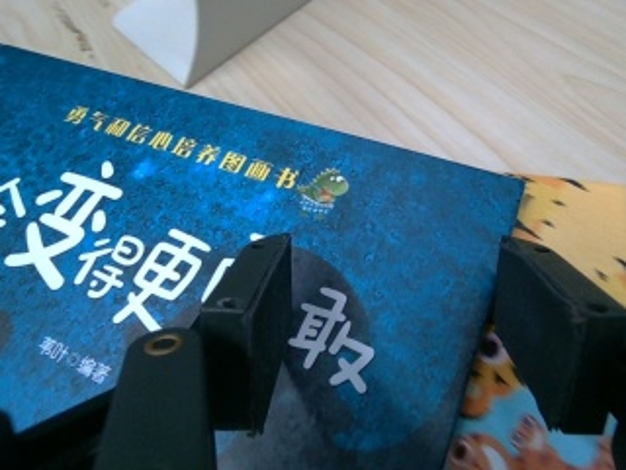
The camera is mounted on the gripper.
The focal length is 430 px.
Input: What is the Euclidean distance between pixel (611, 51) and pixel (529, 245) (m)? Digits only.
Output: 0.149
Input: What's the depth to pixel (435, 40) (m)? Digits only.
Output: 0.199
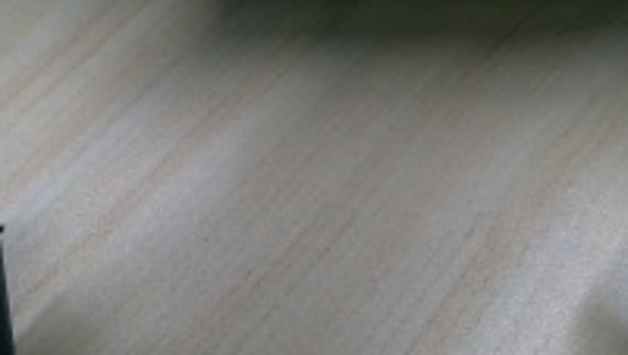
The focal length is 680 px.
Input: What is the Euclidean distance between pixel (585, 117) and pixel (255, 127) (m)? Digits only.
Output: 0.056
Input: What's the depth to pixel (17, 67) (m)? Digits only.
Output: 0.117
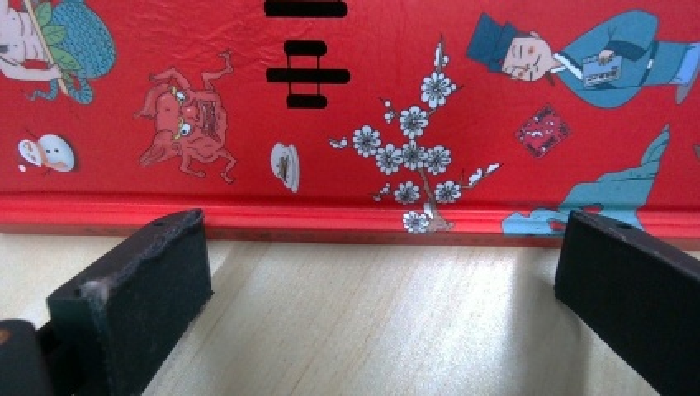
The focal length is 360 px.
Input: What is the Euclidean distance between pixel (4, 200) and pixel (448, 212) (m)? Digits only.
Output: 0.113
Input: What's the depth to pixel (519, 192) (m)? Digits only.
Output: 0.085
